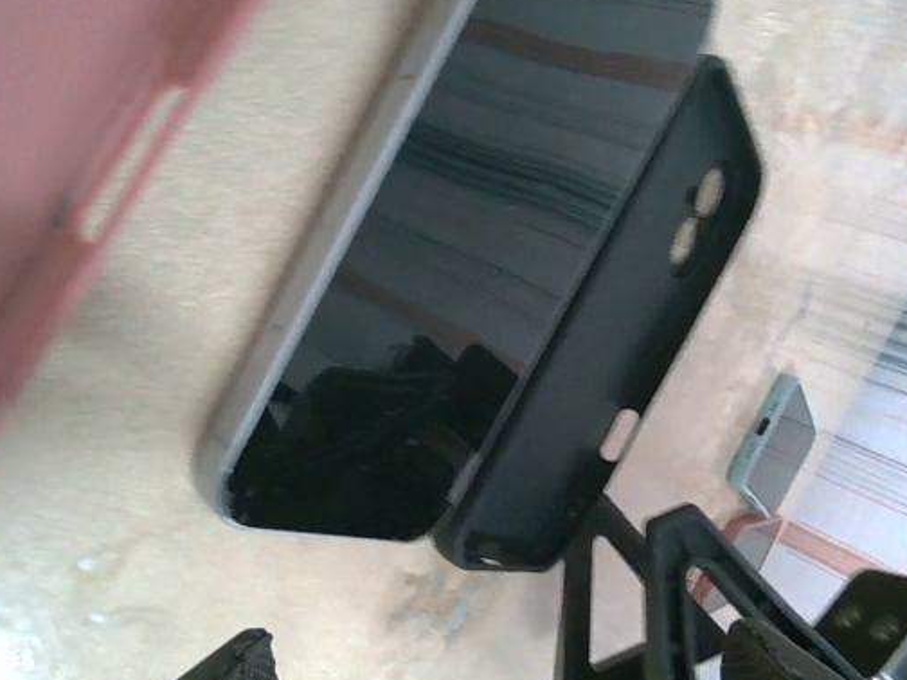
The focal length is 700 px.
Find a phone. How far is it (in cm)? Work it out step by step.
Position in the image: (772, 454)
Endpoints: (748, 500), (803, 395)
Size in the image = √((803 - 748)² + (500 - 395)²) = 119 px
Physical size ≈ 7.5 cm
Depth = focal length × physical size / size in the image = 700 × 7.5 / 119 = 44.1 cm
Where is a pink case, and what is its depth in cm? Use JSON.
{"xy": [40, 78], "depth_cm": 7.5}
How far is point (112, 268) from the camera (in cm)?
9.3
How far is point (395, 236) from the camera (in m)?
0.120
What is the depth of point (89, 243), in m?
0.084
